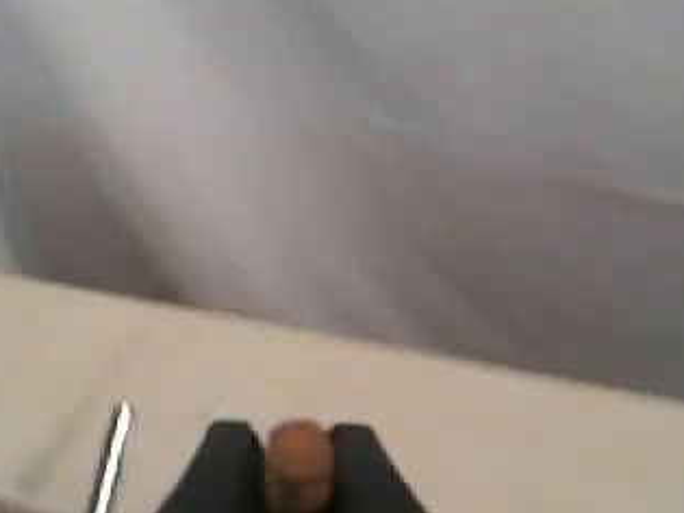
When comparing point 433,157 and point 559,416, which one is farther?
point 433,157

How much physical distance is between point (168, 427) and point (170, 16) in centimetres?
42.7

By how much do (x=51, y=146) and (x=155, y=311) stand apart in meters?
0.445

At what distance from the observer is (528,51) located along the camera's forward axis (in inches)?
30.78

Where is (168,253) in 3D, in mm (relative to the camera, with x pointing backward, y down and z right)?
(-1071, -3, -176)

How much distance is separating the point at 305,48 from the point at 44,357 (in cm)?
35.6

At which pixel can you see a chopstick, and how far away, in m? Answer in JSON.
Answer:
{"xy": [298, 464], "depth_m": 0.104}

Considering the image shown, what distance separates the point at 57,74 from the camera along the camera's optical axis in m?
0.953

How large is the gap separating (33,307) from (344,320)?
1.487 ft

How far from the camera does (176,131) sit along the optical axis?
0.958m

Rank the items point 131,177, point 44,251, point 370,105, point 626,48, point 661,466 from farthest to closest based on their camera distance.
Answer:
point 44,251 → point 131,177 → point 370,105 → point 626,48 → point 661,466

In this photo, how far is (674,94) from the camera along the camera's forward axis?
76.6 cm

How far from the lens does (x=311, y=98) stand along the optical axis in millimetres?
893

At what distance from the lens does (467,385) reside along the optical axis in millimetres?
579

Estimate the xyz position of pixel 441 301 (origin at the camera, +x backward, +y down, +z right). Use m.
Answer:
(-1.002, 0.041, 0.092)

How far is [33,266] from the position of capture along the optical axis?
1.202 m

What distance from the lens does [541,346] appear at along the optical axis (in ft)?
3.248

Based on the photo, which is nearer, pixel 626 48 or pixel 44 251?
pixel 626 48
